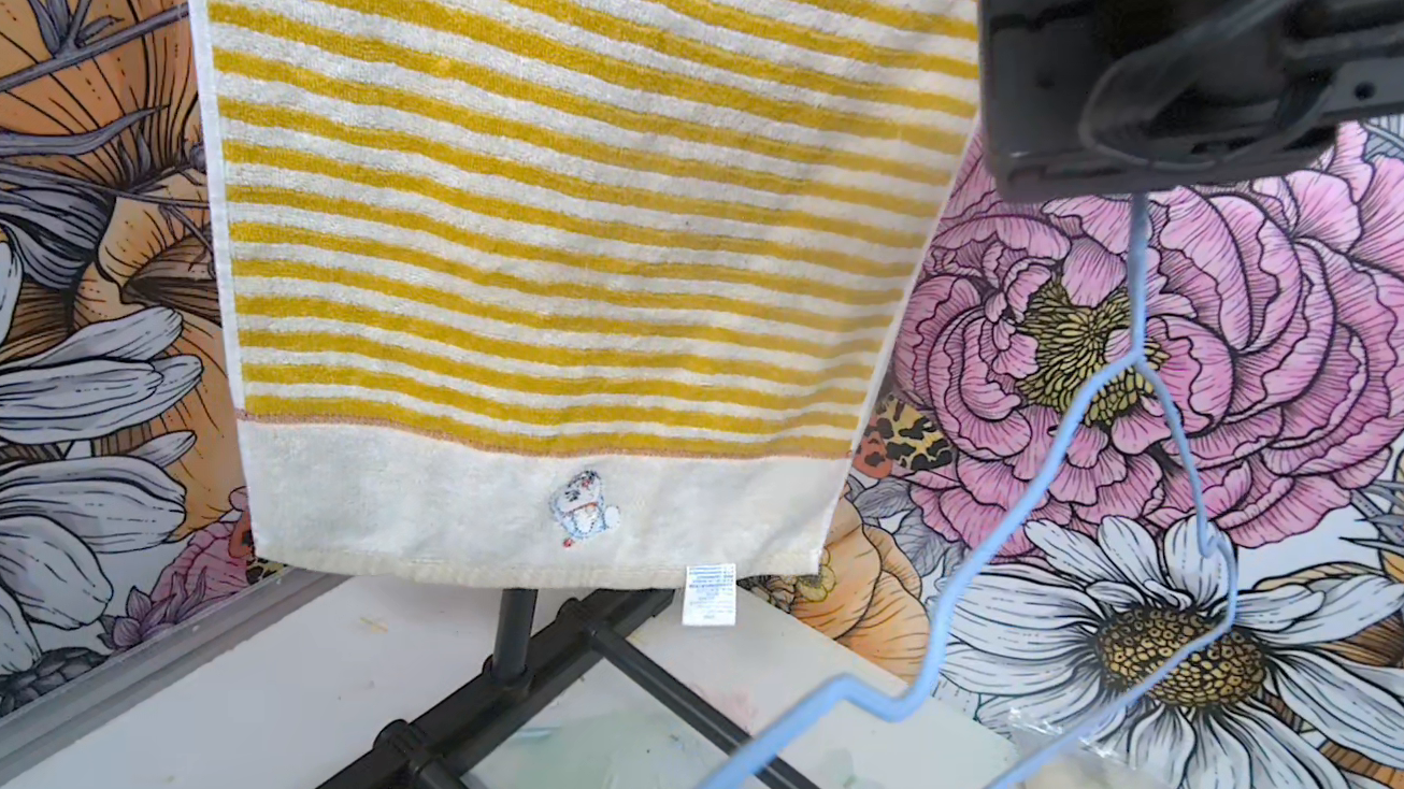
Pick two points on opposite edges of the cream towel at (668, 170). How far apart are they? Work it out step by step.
Real size ≈ 32.2 cm
Edges: (210, 170), (953, 170)
Size in pixels = 953 - 210 = 743 px
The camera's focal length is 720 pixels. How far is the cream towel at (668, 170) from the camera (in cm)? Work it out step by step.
Distance from the camera = focal length · real size / size in pixels = 720 · 32.2 / 743 = 31.2 cm
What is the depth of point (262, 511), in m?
0.332
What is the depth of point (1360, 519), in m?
0.460
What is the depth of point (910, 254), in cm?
38.3
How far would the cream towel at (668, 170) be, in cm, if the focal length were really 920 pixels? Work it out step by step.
Distance from the camera = focal length · real size / size in pixels = 920 · 32.2 / 743 = 39.9 cm
